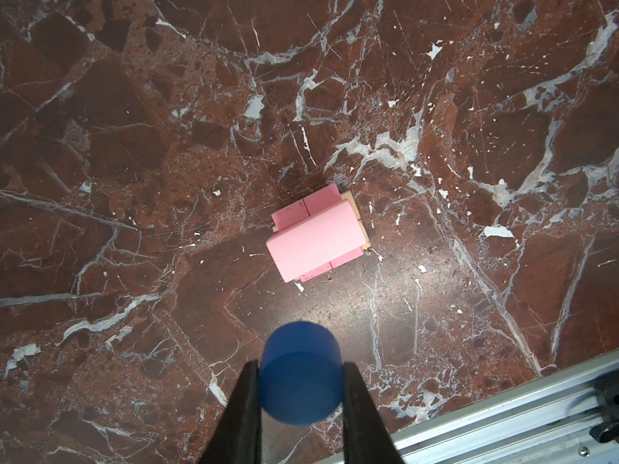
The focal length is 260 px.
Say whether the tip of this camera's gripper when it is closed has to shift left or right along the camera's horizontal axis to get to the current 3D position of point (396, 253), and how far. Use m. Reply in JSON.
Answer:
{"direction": "right", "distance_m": 0.083}

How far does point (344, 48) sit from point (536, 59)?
6.29 inches

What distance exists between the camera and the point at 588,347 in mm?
256

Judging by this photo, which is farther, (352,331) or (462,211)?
(352,331)

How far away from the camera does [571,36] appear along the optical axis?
0.212 metres

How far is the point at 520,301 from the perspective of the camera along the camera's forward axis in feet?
0.821

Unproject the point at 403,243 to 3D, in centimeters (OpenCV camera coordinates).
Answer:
(8.8, 1.0, 24.4)

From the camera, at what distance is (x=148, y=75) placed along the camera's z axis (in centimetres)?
22.7

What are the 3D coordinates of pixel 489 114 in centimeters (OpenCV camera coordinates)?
(15.5, -9.4, 22.4)

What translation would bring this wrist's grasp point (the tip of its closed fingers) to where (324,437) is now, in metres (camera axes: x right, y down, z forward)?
(0.017, 0.156, 0.188)

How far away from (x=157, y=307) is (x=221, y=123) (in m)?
0.180

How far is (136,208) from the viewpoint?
0.247m

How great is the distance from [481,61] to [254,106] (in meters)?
0.195

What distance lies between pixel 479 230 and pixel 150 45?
32.9cm

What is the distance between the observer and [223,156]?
0.236 m

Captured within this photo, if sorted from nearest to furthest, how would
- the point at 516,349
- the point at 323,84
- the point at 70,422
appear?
the point at 323,84, the point at 516,349, the point at 70,422

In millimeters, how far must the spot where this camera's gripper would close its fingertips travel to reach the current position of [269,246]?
93

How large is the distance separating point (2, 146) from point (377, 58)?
34.8cm

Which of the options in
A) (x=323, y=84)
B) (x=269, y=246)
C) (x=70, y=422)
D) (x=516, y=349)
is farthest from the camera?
(x=70, y=422)

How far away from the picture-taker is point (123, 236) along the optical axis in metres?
0.252

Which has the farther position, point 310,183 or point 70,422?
point 70,422

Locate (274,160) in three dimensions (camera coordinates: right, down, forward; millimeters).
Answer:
(-32, -60, 236)

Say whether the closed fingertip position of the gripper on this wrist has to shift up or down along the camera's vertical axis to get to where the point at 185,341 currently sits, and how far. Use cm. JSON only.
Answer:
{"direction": "down", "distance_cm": 5.5}

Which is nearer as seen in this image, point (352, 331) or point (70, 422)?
point (352, 331)

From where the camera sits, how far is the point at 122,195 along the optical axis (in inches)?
9.65

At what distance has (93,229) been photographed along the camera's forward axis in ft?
0.825

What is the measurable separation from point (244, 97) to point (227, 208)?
3.67 inches
